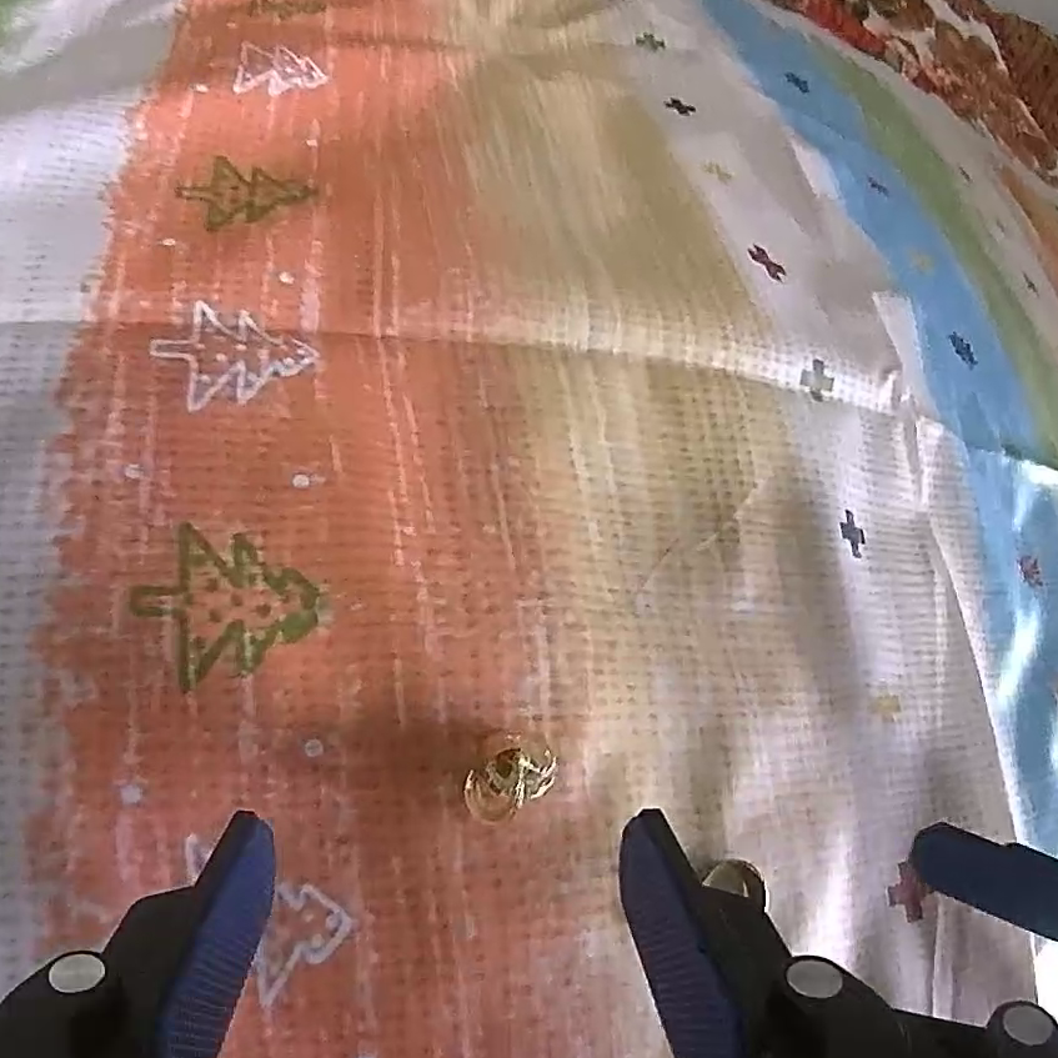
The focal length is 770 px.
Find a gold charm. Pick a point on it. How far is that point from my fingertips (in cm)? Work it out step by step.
Where the fingertips would meet: pixel (447, 843), depth ≈ 13.1 cm
Gold charm: pixel (514, 773), depth ≈ 16.4 cm
Forward = object depth - fingertip depth = 16.4 - 13.1 = 3.3 cm
Right of the fingertips ≈ 1.4 cm
Down from the fingertips ≈ -0.7 cm
Total distance = √(forward² + right² + down²) = √(3.3² + 1.4² + (-0.7)²) = 3.7 cm
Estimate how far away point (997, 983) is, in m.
0.190
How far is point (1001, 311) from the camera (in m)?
0.344
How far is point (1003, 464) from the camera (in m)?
0.281
